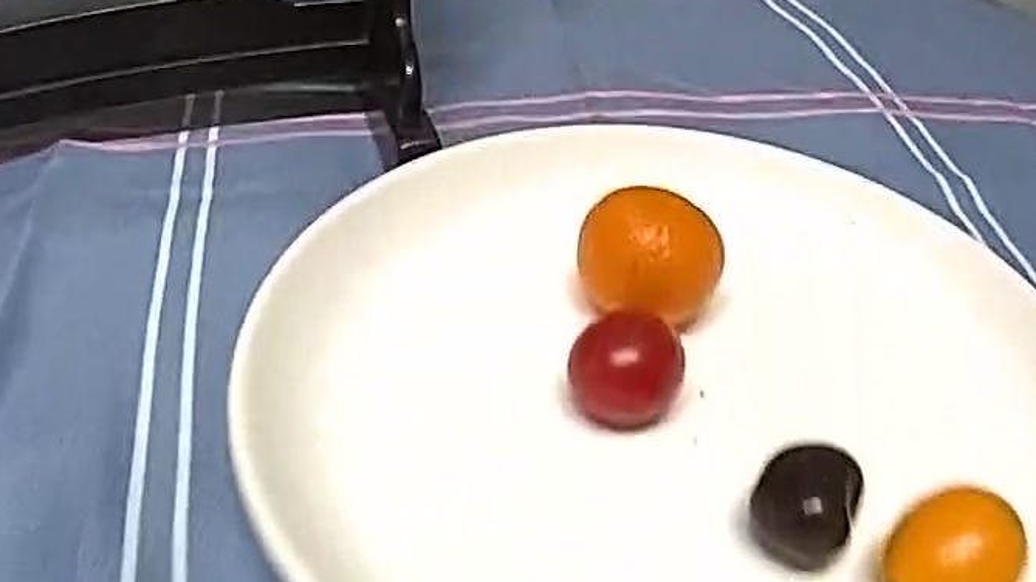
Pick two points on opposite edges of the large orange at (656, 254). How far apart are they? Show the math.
Actual span ≈ 4.4 cm
Endpoints: (578, 238), (722, 269)
Span in the image = sqrt((722 - 578)^2 + (269 - 238)^2) = 147 px
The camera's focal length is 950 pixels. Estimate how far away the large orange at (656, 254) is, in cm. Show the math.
Distance = focal length * actual span / span in the image = 950 * 4.4 / 147 = 28.4 cm
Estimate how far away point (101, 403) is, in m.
0.251
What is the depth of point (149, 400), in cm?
25.6
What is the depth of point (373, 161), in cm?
36.1
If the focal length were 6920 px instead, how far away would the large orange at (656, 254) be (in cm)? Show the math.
Distance = focal length * actual span / span in the image = 6920 * 4.4 / 147 = 207.1 cm
